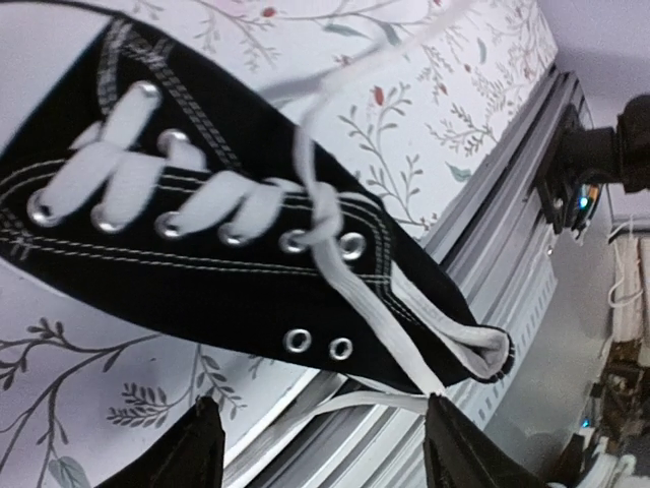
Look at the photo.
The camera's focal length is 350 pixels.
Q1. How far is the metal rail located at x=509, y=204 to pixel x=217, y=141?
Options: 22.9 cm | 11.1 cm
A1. 22.9 cm

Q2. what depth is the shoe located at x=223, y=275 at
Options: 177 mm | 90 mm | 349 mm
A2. 90 mm

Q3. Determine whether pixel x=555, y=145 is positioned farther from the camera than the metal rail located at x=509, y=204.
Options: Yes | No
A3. Yes

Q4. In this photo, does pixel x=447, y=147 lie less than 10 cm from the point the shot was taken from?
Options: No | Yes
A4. No

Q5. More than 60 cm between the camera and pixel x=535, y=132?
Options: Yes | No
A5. No

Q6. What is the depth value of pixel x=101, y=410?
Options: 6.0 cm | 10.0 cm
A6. 10.0 cm

